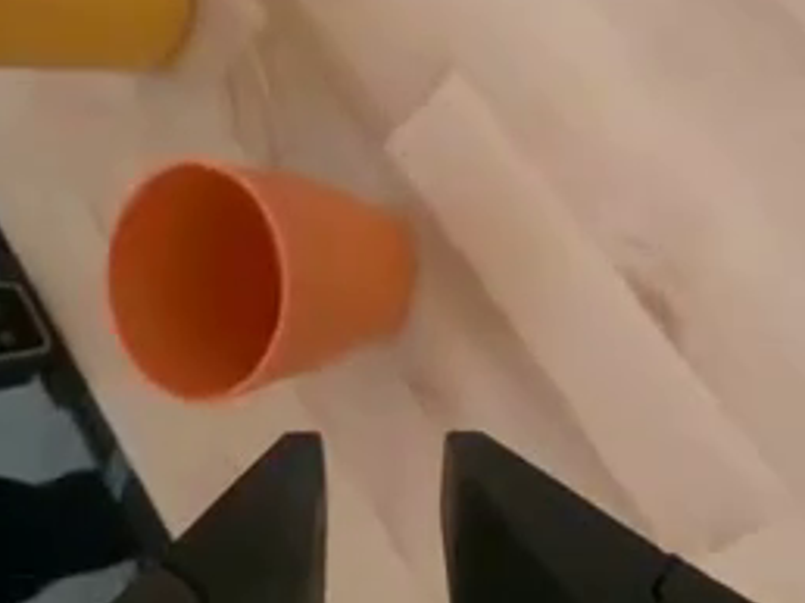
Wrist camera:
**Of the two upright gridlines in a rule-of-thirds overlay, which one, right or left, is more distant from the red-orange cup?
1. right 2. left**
1.

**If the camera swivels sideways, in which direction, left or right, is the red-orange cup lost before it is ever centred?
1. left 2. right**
2.

